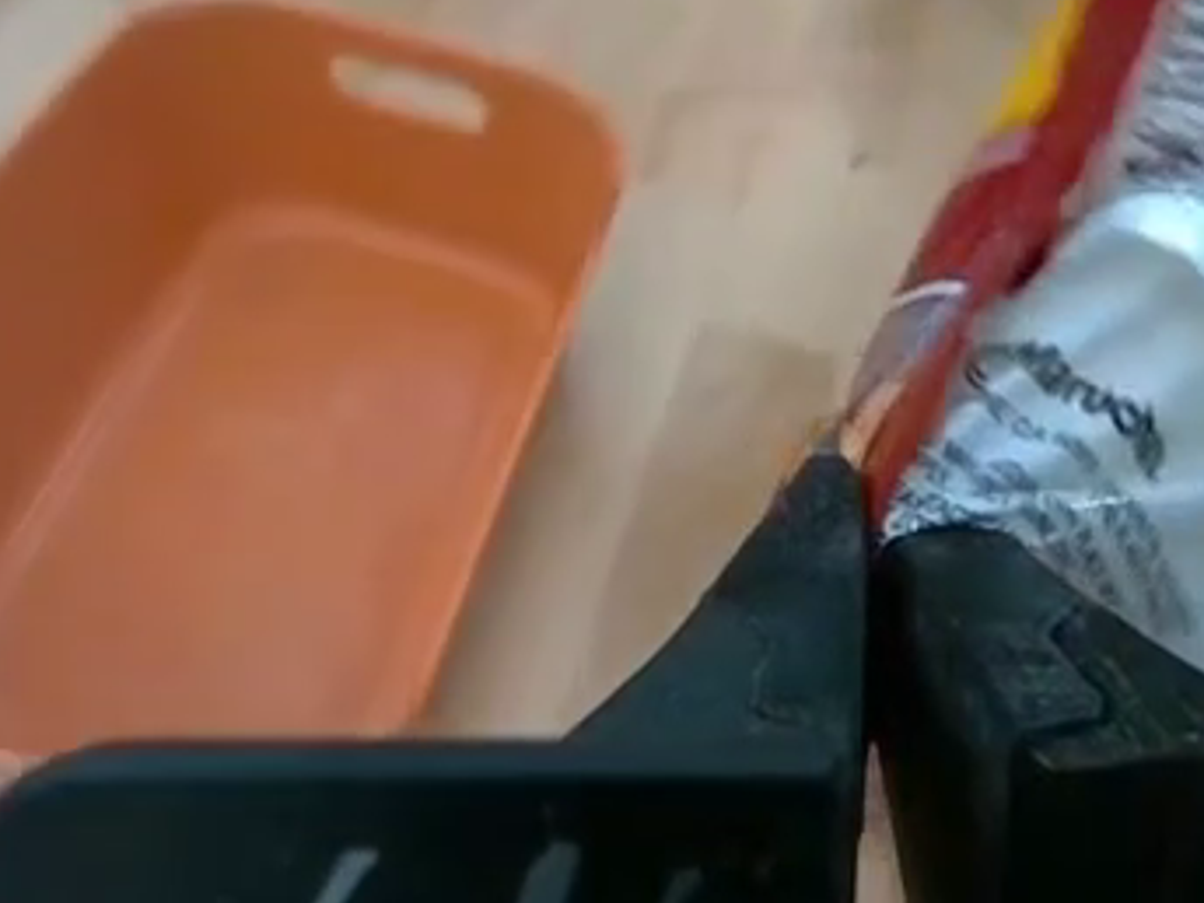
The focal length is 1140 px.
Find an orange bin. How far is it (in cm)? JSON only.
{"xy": [99, 519], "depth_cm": 30.0}
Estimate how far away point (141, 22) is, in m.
0.303
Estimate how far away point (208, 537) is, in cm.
30.3
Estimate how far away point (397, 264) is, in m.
0.365
